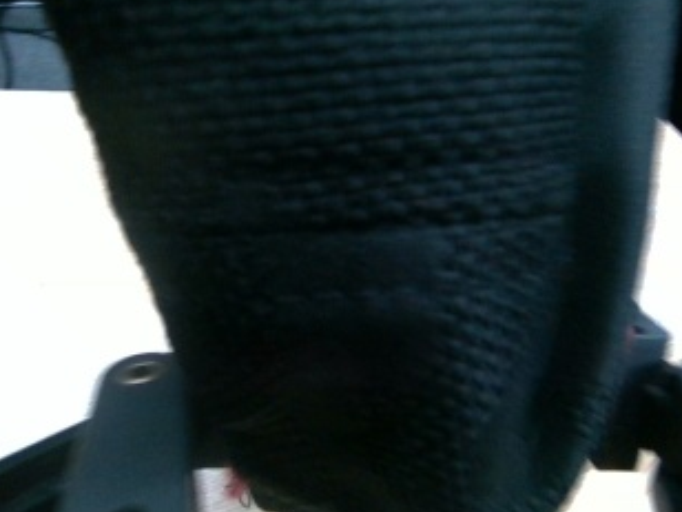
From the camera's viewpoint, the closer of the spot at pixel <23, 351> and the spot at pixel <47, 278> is the spot at pixel <23, 351>.
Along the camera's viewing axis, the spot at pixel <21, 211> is 34.0cm out.
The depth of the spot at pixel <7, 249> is 31.3cm.
